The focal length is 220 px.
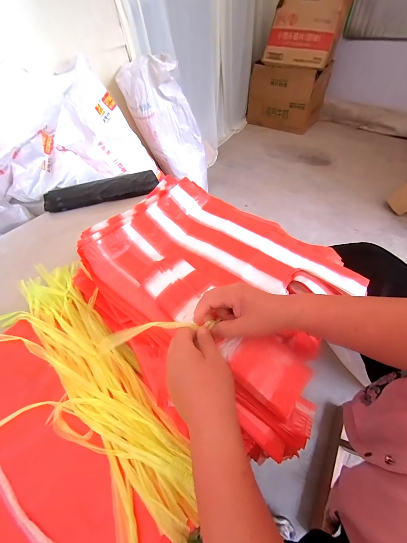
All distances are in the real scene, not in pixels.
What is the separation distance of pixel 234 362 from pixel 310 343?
0.475 ft

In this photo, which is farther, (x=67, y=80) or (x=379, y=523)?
(x=67, y=80)

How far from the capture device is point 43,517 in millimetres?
282

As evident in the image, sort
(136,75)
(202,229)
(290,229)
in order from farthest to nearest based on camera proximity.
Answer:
1. (290,229)
2. (136,75)
3. (202,229)

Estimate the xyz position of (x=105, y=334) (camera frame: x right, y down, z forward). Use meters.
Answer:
(-0.179, 0.115, 0.411)

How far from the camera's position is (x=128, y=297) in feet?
1.29

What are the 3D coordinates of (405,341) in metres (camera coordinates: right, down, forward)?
(0.249, 0.086, 0.276)

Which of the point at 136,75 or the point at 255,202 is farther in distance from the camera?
the point at 255,202

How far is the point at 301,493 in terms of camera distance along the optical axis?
593 mm

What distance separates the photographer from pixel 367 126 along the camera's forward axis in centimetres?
184.3

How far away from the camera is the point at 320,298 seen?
31.7 centimetres

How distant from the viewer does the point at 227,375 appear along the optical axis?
0.26m

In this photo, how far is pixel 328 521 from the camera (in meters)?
0.34

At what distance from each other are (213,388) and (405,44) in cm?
259.3

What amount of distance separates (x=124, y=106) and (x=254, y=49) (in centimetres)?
134.4

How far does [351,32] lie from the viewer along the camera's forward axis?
166.0 centimetres

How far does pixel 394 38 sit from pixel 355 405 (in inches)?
98.17

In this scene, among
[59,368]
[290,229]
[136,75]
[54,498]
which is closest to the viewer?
[54,498]

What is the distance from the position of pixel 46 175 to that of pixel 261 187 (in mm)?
1191

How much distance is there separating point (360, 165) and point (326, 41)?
2.945 feet

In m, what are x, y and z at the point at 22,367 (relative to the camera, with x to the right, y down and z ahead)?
(-0.327, 0.173, 0.404)

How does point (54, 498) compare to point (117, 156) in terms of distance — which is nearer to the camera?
point (54, 498)

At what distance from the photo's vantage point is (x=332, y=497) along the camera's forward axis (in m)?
0.36
